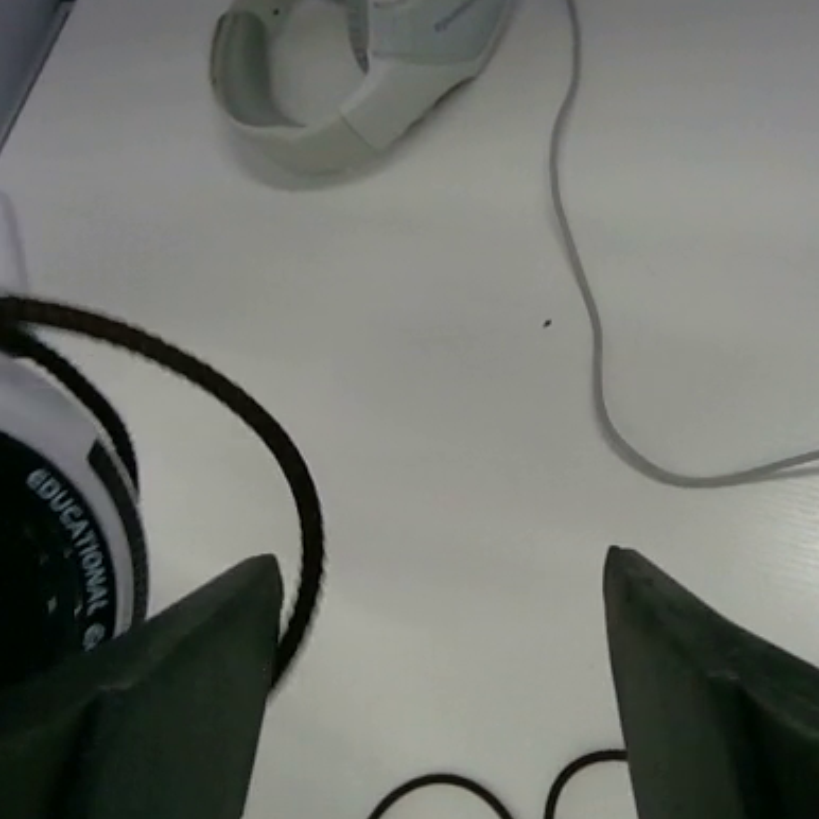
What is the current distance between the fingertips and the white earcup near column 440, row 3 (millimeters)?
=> 423
